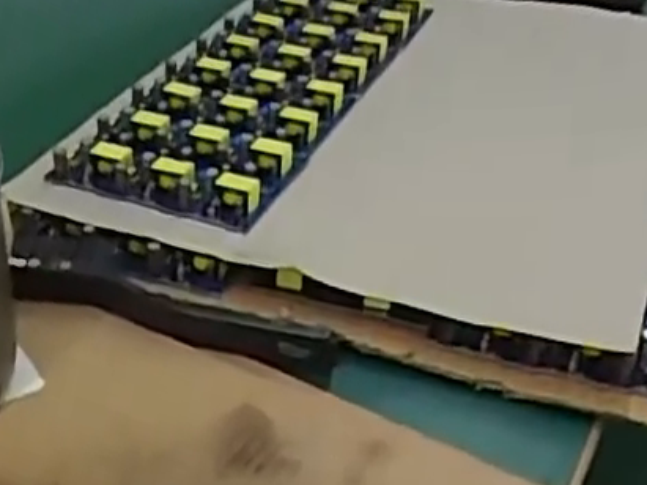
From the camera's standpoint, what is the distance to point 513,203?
3.599 ft

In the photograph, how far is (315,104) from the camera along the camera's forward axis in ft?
2.277

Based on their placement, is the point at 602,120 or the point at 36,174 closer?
the point at 36,174

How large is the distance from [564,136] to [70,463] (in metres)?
0.699

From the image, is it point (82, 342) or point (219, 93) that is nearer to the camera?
point (82, 342)

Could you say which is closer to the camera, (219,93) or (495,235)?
(219,93)

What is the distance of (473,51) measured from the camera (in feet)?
3.105

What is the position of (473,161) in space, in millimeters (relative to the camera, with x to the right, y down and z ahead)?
(140, -77, 1002)

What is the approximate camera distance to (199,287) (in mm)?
556

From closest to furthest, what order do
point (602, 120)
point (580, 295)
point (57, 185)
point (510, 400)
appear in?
point (510, 400)
point (57, 185)
point (602, 120)
point (580, 295)

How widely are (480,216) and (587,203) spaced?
12.3 cm

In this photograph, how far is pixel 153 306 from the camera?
51.9 centimetres

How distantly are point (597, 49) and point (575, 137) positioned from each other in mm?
124

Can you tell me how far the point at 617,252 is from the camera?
1214mm

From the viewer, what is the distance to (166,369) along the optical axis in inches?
19.80

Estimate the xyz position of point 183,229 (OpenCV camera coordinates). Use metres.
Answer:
(-0.078, -0.008, 0.565)

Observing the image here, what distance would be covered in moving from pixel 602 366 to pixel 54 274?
0.281 meters

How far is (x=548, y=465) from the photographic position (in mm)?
494

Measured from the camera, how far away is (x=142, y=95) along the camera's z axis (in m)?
0.674

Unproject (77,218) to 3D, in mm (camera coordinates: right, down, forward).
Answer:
(-141, -14, 577)

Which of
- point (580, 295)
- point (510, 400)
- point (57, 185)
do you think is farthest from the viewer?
point (580, 295)

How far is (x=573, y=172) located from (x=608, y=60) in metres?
0.171

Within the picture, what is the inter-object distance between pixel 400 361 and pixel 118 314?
0.150 meters
